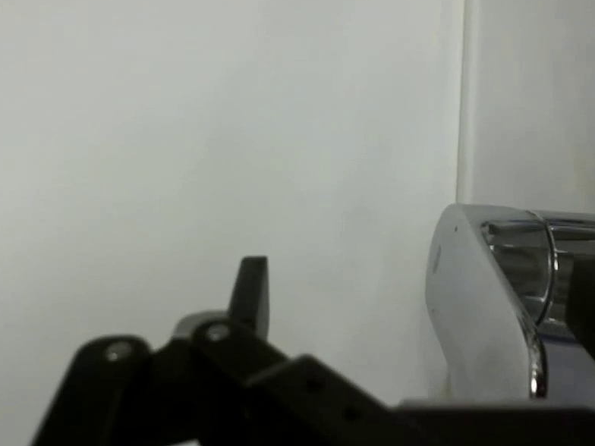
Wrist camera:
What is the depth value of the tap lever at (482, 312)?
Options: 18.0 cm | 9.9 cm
18.0 cm
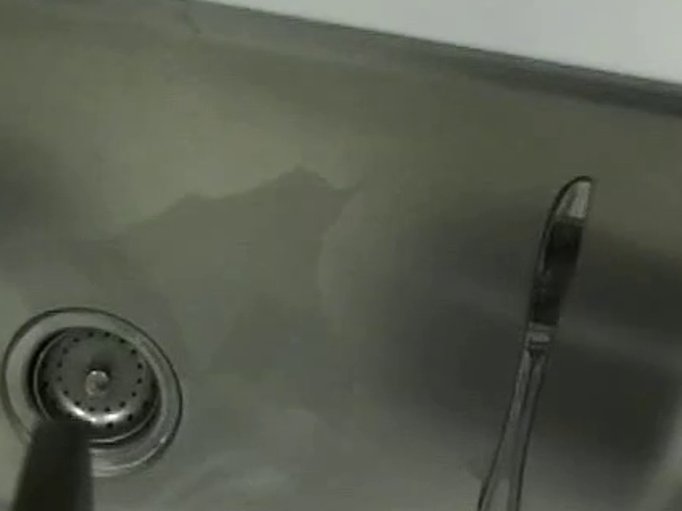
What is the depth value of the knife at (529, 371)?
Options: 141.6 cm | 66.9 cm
66.9 cm
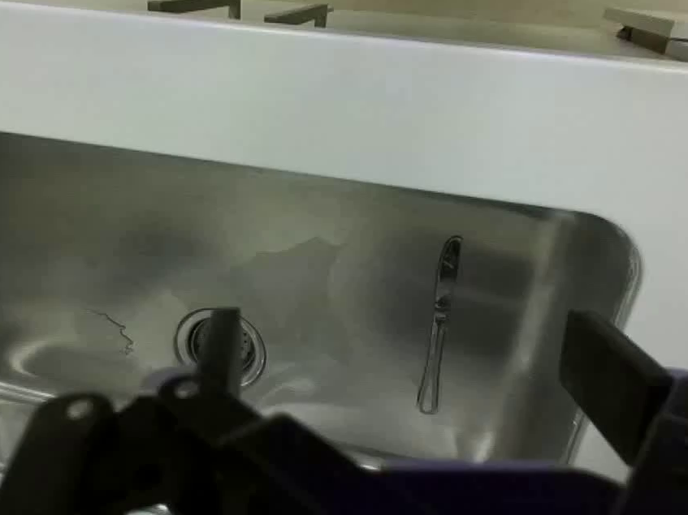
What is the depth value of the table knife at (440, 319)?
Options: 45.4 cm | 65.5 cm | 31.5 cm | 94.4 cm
65.5 cm
